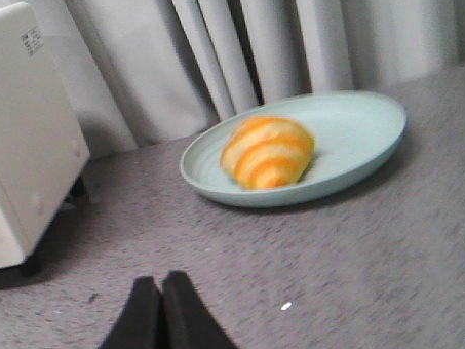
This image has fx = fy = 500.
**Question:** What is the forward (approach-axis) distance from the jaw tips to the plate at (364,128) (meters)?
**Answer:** 0.360 meters.

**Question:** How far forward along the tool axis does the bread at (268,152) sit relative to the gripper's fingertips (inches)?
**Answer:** 12.0 inches.

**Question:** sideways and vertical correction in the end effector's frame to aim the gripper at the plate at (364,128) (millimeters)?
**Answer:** 195 millimeters right / 55 millimeters down.

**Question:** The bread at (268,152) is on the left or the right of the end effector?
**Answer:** Right.

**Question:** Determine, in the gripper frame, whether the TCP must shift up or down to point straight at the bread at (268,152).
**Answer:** Down.

